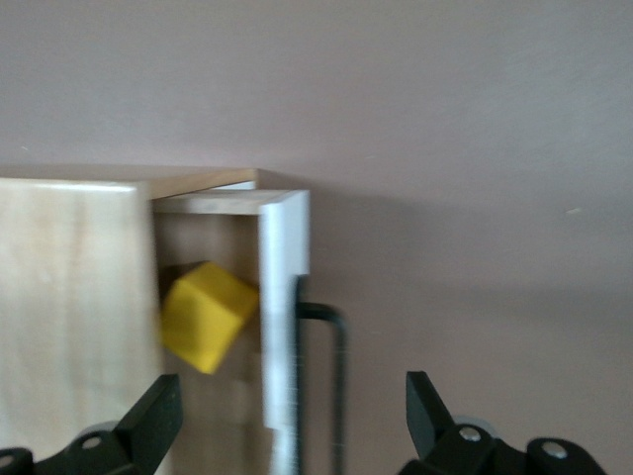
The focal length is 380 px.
The yellow block seen at (x=210, y=304) is roughly 53 millimeters across.
The depth of the yellow block seen at (x=210, y=304) is 252 millimeters.
